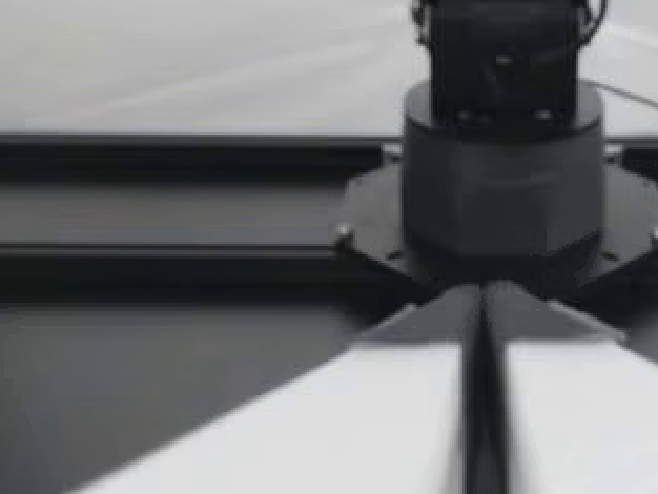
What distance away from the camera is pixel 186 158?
94.2cm

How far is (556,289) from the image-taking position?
2.324 feet

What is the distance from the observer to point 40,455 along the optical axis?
0.64 m

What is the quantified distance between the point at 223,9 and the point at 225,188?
0.546ft

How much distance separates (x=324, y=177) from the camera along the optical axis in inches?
36.02

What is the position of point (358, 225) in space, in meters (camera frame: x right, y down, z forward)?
(0.017, -0.012, 0.792)

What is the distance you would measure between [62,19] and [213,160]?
0.548ft

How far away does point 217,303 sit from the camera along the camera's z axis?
2.516 feet

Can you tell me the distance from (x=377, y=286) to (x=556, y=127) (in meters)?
0.14

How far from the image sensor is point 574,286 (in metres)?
0.71

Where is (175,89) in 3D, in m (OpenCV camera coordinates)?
(-0.114, -0.119, 1.033)

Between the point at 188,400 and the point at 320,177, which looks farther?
the point at 320,177

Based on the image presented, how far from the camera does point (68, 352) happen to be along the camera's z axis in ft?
2.39

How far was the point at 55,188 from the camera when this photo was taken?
3.030ft

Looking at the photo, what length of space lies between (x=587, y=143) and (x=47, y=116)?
1.527 ft

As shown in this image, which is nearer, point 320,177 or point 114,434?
point 114,434

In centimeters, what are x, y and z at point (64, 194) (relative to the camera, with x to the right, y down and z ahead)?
(-17.3, -3.5, 91.5)

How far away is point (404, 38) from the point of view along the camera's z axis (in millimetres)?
1022

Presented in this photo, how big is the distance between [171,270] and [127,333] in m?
0.06

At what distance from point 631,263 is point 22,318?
338mm
